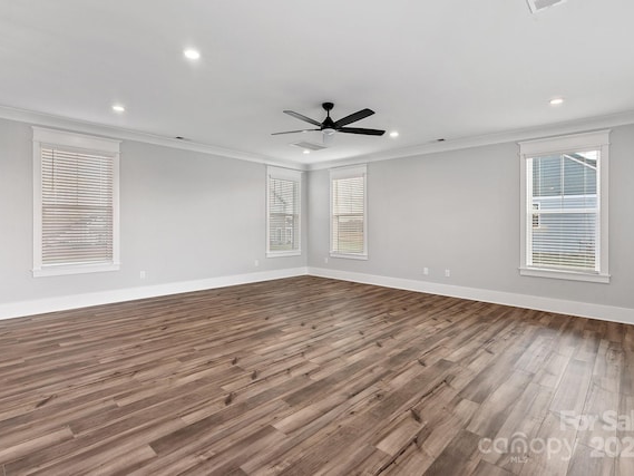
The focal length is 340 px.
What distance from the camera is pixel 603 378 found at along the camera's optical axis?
2.74 metres

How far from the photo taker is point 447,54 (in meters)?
2.91

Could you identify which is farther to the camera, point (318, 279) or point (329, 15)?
point (318, 279)

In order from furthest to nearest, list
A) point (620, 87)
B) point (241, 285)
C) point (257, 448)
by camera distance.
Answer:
point (241, 285), point (620, 87), point (257, 448)

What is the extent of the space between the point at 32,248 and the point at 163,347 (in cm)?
277

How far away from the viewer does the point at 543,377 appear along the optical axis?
2768mm

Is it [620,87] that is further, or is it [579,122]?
[579,122]

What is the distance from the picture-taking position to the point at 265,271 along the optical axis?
747cm

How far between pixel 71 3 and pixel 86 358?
9.40 feet

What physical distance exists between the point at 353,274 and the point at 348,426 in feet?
17.9

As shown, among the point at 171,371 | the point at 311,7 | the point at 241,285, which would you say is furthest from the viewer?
the point at 241,285

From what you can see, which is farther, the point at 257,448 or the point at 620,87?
the point at 620,87

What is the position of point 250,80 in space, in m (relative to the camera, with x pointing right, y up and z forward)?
(-0.68, 1.61, 3.47)

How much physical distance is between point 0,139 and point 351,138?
4847mm

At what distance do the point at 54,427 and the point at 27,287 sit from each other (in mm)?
3482

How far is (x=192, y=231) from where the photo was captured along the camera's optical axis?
625cm

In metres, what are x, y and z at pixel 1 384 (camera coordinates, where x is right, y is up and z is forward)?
(-2.45, -1.13, 2.64)

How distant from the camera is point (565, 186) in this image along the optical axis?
15.9 ft

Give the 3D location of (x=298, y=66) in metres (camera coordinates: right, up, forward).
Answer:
(-0.17, 1.59, 3.13)

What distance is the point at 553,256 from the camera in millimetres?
4986

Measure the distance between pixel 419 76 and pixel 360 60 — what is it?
0.70 meters

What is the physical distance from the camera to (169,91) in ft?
12.4

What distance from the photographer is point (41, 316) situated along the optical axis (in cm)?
457
